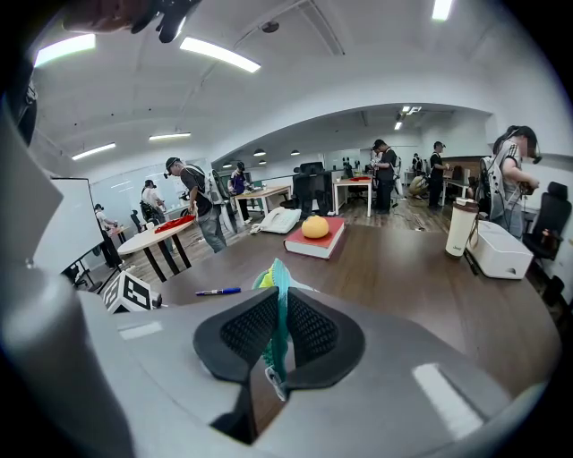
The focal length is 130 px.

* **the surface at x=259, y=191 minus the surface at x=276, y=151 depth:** -2.40 meters
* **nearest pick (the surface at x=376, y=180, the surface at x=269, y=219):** the surface at x=269, y=219
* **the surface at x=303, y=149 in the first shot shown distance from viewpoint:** 5.06 meters
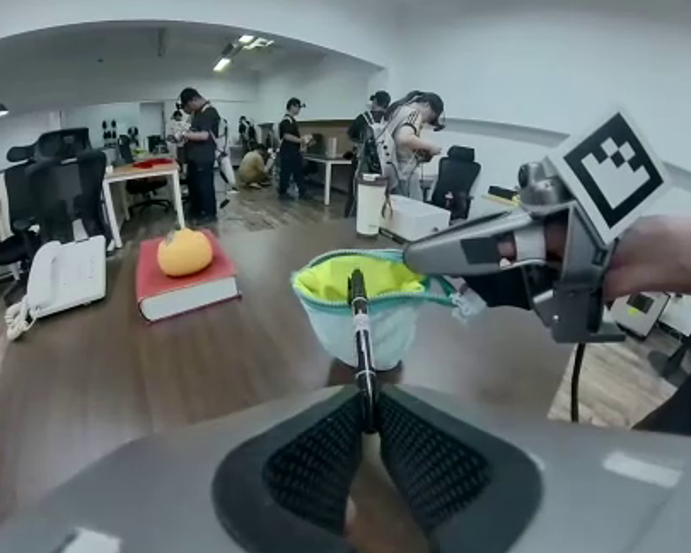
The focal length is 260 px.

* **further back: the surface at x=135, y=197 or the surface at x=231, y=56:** the surface at x=231, y=56
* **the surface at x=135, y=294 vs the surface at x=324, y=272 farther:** the surface at x=135, y=294
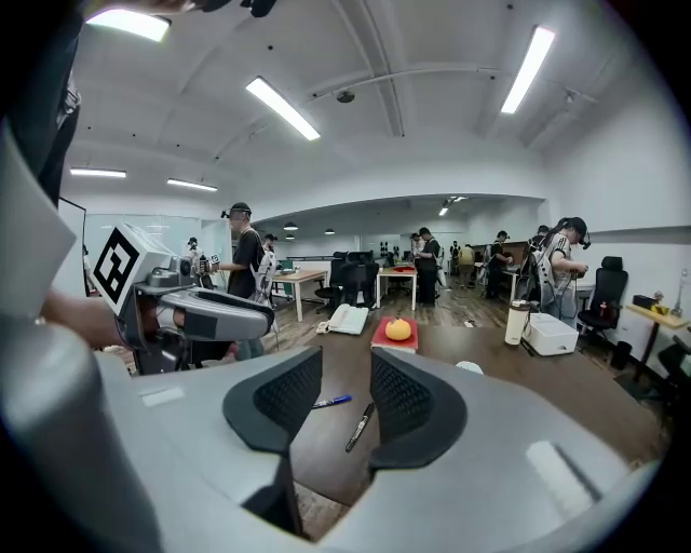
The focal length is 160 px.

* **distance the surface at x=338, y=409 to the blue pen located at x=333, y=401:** 0.03 meters
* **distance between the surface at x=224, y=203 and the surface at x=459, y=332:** 6.53 meters
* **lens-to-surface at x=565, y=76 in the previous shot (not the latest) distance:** 1.54 meters
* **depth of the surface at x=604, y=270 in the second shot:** 0.12 meters
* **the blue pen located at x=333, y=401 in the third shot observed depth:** 0.35 meters
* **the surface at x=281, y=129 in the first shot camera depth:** 2.92 meters
